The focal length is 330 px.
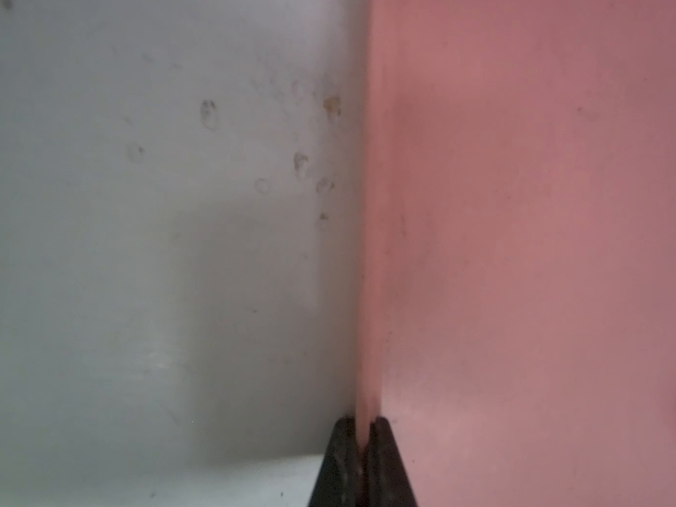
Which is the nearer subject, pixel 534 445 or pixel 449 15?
pixel 449 15

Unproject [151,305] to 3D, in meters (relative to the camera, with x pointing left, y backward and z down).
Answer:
(0.041, -0.078, 0.011)

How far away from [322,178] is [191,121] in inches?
1.15

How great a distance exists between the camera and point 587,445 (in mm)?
114

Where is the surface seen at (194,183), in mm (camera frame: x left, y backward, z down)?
(31, -75, -14)

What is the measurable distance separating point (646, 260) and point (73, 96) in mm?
158

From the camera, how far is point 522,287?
0.305ft

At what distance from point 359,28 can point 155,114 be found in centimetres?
4.6

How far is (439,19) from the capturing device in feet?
0.233

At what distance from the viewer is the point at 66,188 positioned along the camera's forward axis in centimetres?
7.2

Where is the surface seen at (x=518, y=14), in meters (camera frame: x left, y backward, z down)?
(-0.043, -0.073, -0.053)

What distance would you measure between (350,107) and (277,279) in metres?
0.041

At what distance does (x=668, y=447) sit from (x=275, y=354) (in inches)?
6.36

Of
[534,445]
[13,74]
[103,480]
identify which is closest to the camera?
[13,74]

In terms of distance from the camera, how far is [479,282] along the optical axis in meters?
0.091

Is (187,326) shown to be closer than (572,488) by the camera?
Yes

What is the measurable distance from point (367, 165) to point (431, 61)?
0.088 ft

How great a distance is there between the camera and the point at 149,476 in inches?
3.56

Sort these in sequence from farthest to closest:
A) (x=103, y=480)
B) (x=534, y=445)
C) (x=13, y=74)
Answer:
(x=534, y=445) > (x=103, y=480) > (x=13, y=74)

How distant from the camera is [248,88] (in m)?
0.071

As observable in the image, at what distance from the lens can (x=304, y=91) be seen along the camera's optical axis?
0.072 m

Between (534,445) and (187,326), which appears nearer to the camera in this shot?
(187,326)

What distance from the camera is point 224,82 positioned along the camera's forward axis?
7.1cm
